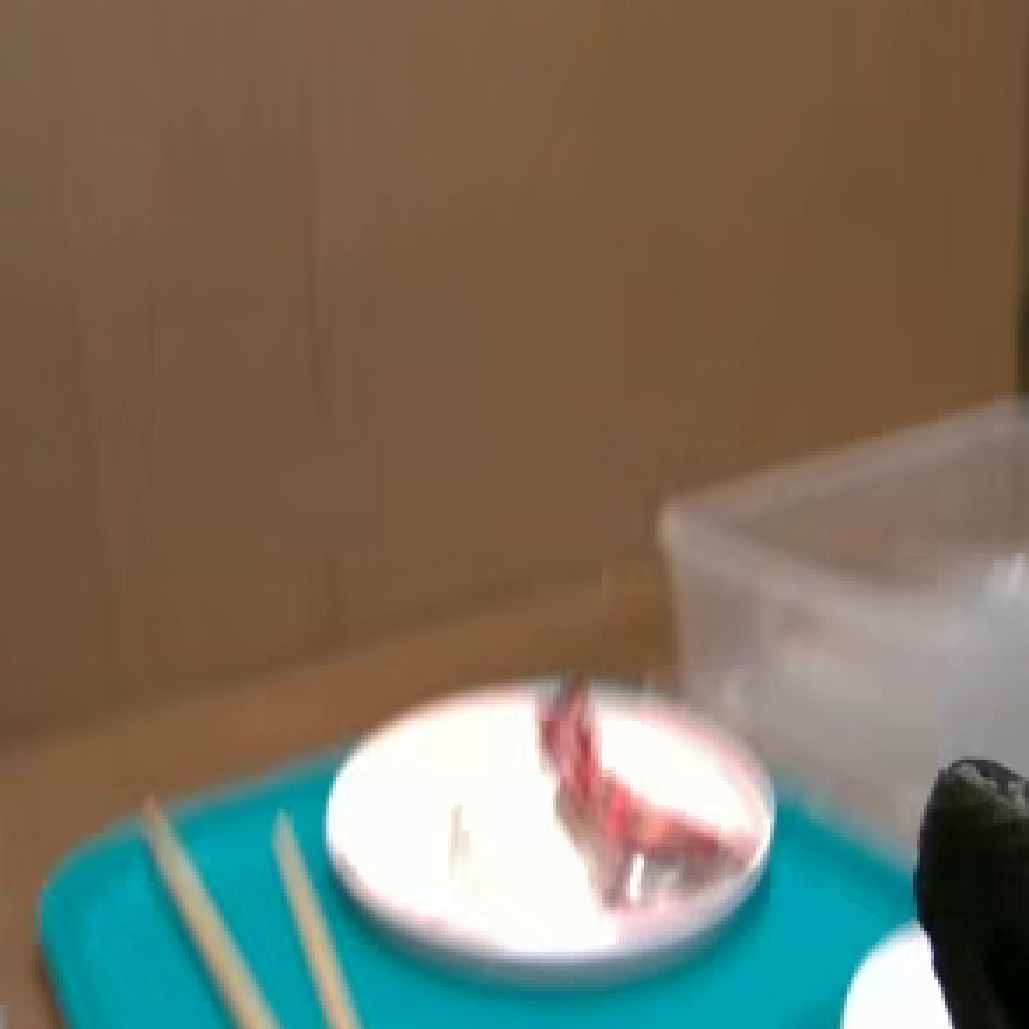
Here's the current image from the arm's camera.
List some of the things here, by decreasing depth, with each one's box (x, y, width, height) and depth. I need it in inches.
1. white plate: [326, 682, 448, 302]; 19.7 in
2. red and white cloth: [539, 679, 210, 221]; 18.8 in
3. wooden chopstick: [144, 802, 132, 227]; 18.4 in
4. teal placemat: [42, 760, 872, 269]; 17.6 in
5. wooden chopstick: [273, 812, 87, 217]; 16.9 in

